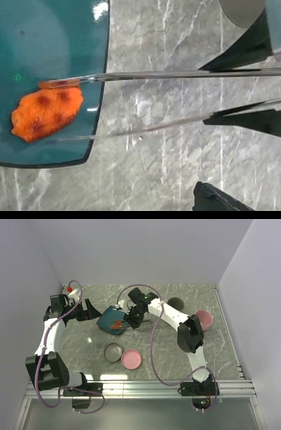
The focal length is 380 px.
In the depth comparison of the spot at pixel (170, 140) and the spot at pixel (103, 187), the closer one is the spot at pixel (103, 187).
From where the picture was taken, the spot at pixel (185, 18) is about 48 centimeters away.
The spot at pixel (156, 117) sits 43 centimeters from the camera.
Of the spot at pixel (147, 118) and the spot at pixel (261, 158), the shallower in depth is the spot at pixel (147, 118).
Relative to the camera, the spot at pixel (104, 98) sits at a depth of 39 centimeters.
